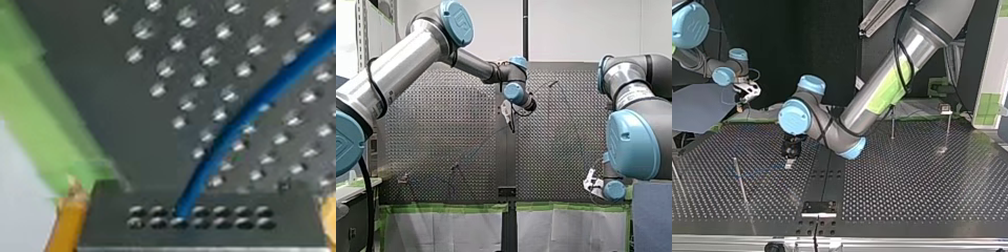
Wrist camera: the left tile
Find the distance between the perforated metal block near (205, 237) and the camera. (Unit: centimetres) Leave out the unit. 10.9
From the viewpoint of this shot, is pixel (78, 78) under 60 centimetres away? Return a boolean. True
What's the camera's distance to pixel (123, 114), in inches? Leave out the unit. 12.0
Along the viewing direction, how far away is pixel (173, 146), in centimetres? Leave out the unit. 31.2
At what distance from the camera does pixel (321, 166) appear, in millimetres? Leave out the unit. 300
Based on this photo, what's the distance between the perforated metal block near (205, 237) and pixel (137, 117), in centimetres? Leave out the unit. 19.6
